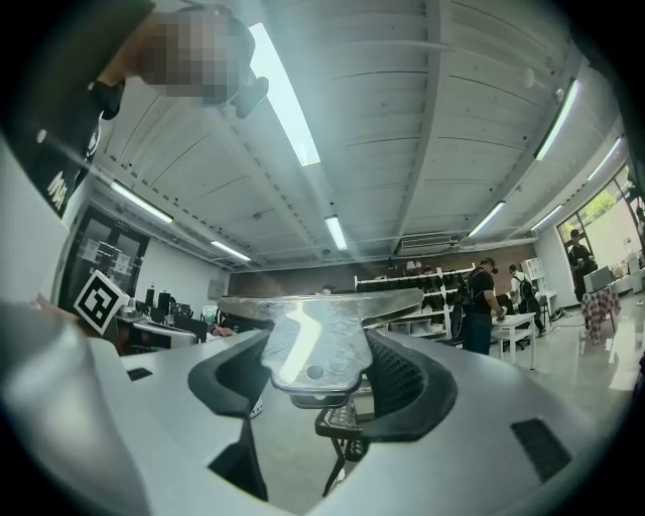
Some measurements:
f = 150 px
Input: So how far is the point at x=371, y=206 from the point at x=234, y=275 (metres)? Round it.
Output: 5.3 m
Input: what is distance between the point at x=241, y=266 and the point at x=444, y=288
Measure in metres. Round it.
Output: 6.2 m
Input: By how much does the camera's distance to the point at x=234, y=275 exceed its distance to the point at x=232, y=195 (metres)? Round it.
Output: 3.2 m
Input: Please report the distance between the lens and the point at x=371, y=206. Measure in metres. Round it.
Output: 2.5 m
Input: Which one is farther, camera-wise: the point at x=356, y=266 or the point at x=444, y=288?
Output: The point at x=356, y=266
Input: Which of the point at x=241, y=266 and the point at x=436, y=269 is at the greater distance from the camera?
Output: The point at x=241, y=266
Input: How far is the point at x=232, y=195 located from the point at x=436, y=269 (metres)? Round it.
Output: 4.4 m
